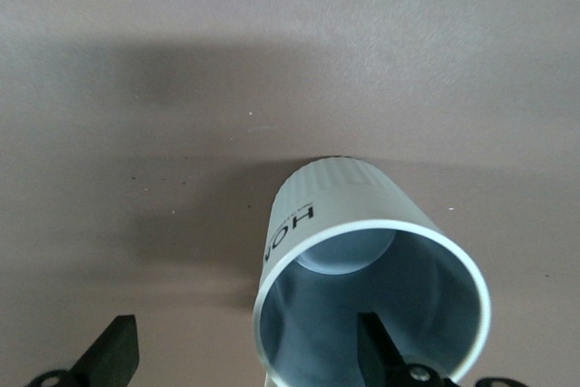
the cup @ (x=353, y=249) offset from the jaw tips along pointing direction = 5.4 centimetres
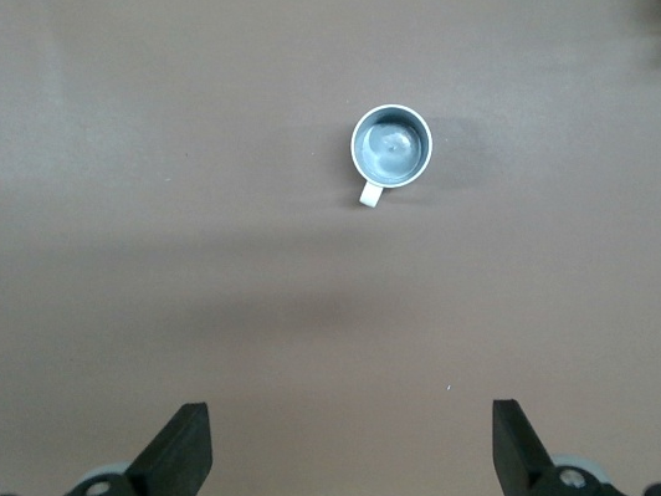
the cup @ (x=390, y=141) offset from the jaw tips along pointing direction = 41.9 centimetres
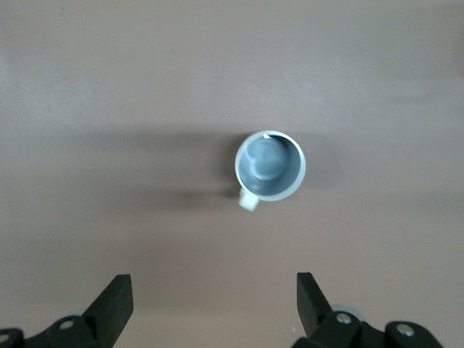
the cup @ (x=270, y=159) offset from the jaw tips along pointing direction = 26.0 centimetres
